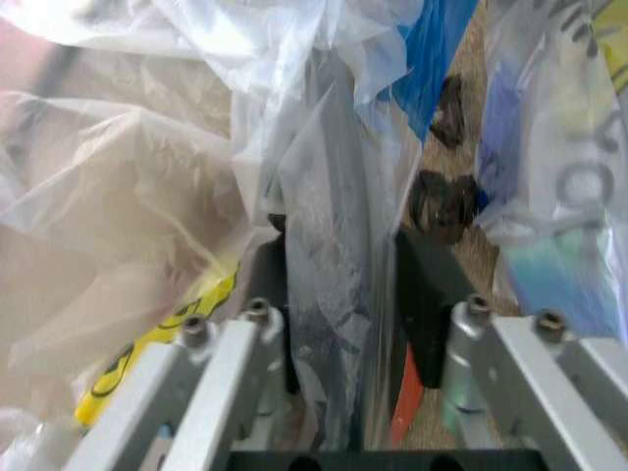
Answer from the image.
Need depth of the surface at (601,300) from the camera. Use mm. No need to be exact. 214 mm
